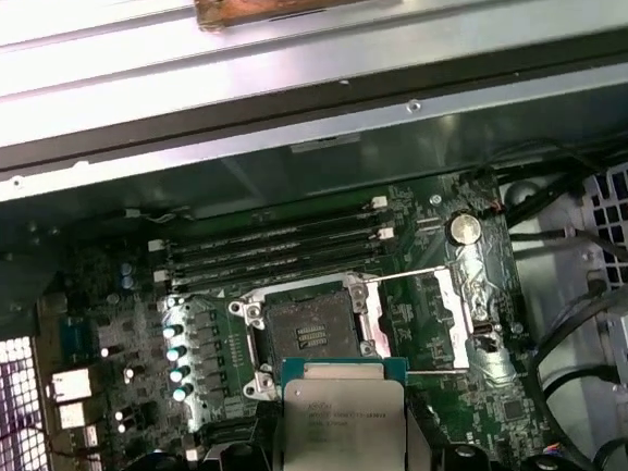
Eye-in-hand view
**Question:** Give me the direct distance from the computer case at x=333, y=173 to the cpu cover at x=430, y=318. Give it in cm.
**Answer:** 11.8

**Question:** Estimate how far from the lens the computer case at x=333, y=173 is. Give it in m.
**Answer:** 0.248

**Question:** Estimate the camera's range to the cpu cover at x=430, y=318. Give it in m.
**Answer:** 0.285

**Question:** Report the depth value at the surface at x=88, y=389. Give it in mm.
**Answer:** 260

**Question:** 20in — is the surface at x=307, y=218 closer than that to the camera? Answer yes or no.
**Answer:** yes

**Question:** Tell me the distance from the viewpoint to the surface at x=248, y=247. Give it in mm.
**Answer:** 292

